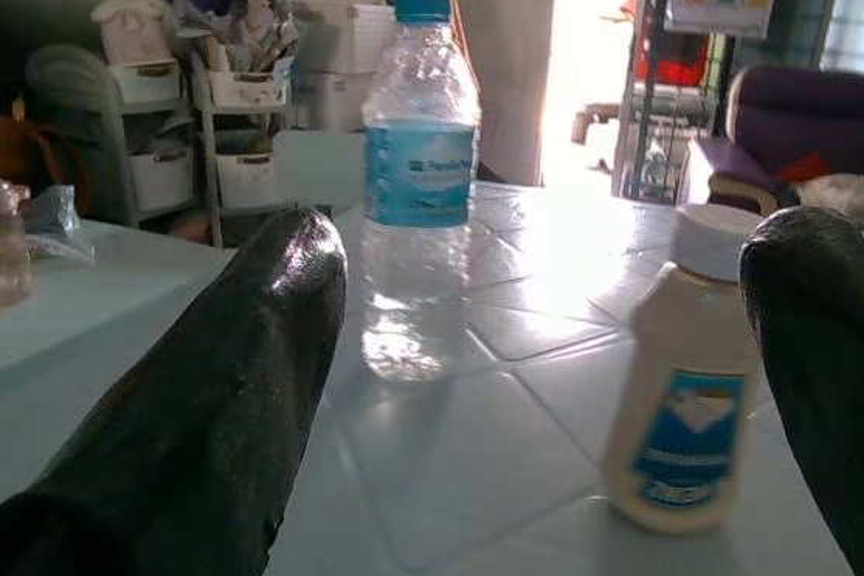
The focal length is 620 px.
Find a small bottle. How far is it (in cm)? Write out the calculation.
Location: (16, 261)
Endpoints: (15, 190), (15, 303)
Size in pixels = 303 − 190 = 113 px
Actual size ≈ 17.5 cm
Distance = focal length × actual size ÷ size in pixels = 620 × 17.5 ÷ 113 = 96.0 cm
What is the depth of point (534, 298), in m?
0.478
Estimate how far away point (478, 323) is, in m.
0.432
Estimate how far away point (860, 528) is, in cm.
7.3
